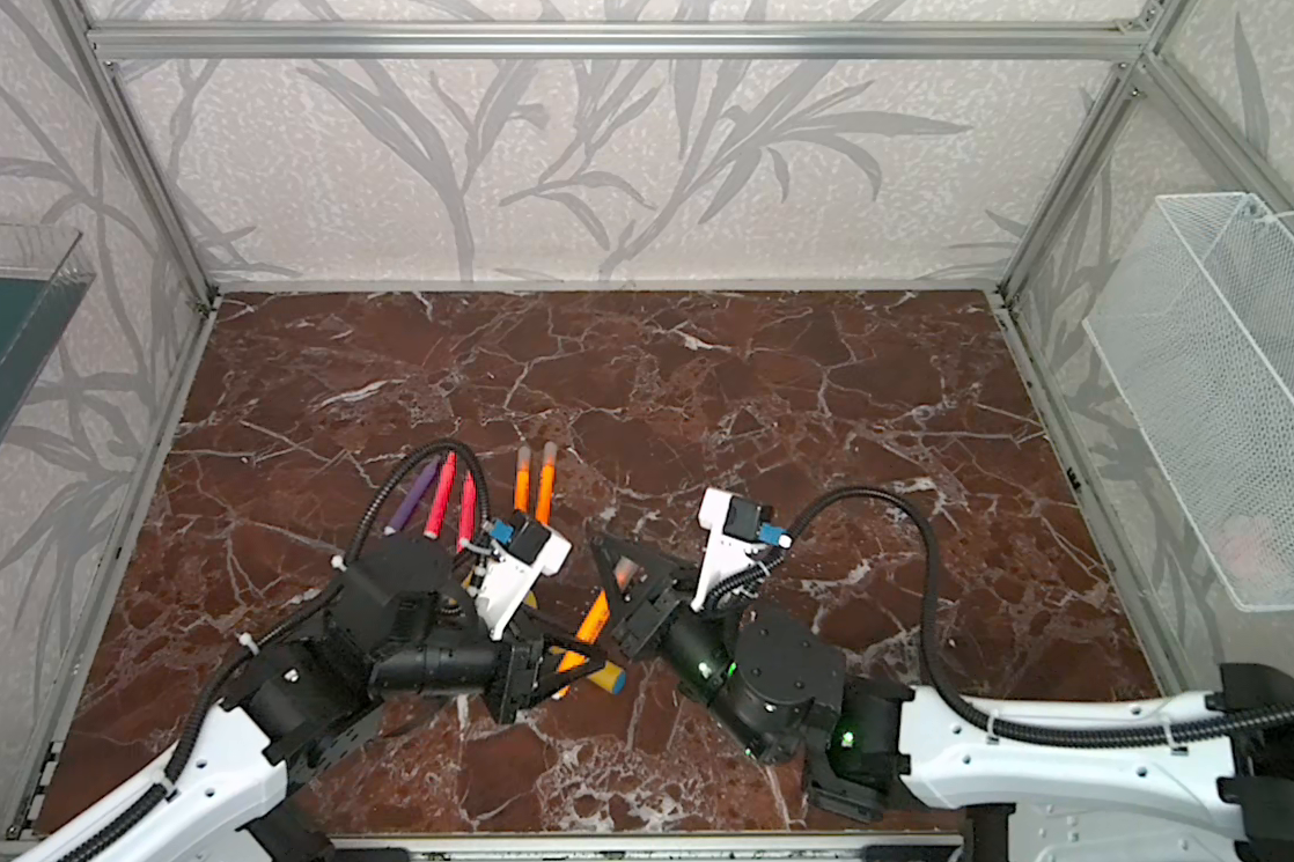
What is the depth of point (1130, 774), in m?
0.469
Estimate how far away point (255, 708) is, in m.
0.545
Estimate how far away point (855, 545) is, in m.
0.978
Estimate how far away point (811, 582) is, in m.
0.951
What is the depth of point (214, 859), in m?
0.613
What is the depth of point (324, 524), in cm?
99.3
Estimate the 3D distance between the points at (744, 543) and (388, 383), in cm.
62.8
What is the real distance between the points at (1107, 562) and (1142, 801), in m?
0.584
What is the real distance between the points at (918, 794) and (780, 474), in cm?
51.6
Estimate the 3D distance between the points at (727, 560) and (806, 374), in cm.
55.7
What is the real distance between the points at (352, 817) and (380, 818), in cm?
2.6
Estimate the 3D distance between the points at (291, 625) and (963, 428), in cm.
85.9
